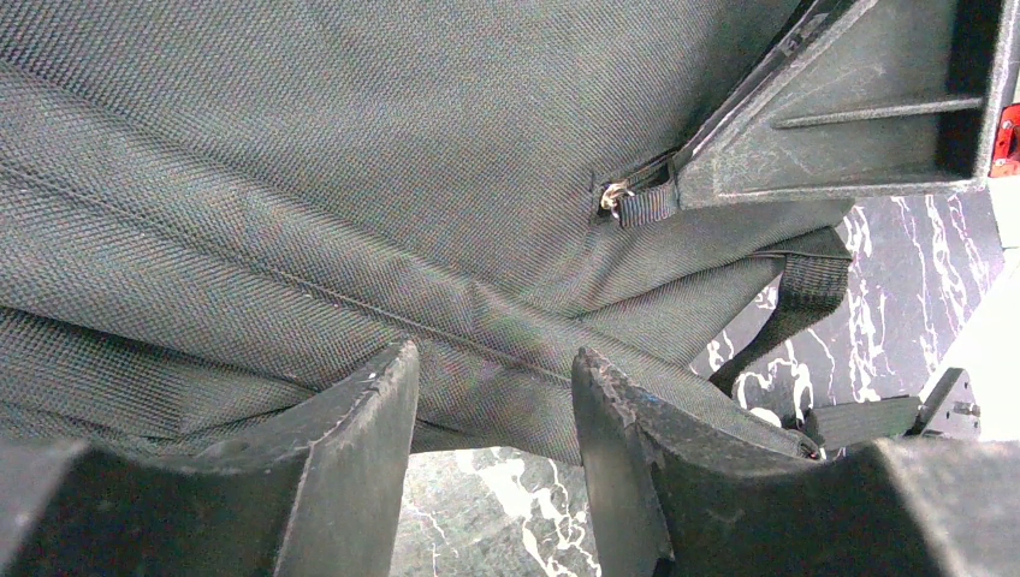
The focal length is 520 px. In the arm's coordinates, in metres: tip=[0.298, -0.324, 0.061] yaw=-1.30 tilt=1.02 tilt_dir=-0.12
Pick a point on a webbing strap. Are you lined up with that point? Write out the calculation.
Webbing strap: pixel (812, 285)
Where the gripper would land, going straight down: (474, 352)
Offset right in the picture ≈ 0.155 m
Offset up in the picture ≈ 0.023 m
Picture right, in the arm's axes = (cos(yaw), sin(yaw)) = (cos(-1.30), sin(-1.30)) = (0.267, -0.964)
Picture up, in the arm's axes = (-sin(yaw), cos(yaw)) = (0.964, 0.267)
Move = offset right * picture right + offset up * picture up = 0.155 * (0.267, -0.964) + 0.023 * (0.964, 0.267) = (0.064, -0.143) m
Goal = tip + move = (0.298, -0.324) + (0.064, -0.143) = (0.362, -0.467) m
Length of the move = sqrt(0.064^2 + (-0.143)^2) = 0.157 m
Lined up (within 0.02 m)? 0.157 >= 0.02, so no
